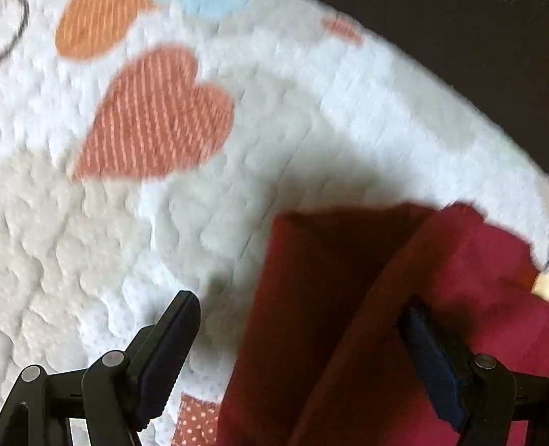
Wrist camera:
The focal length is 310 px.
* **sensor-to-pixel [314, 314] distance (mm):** 123
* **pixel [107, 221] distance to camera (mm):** 142
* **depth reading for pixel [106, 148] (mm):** 150
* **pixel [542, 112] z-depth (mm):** 205
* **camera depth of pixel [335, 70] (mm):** 193
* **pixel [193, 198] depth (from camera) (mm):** 154
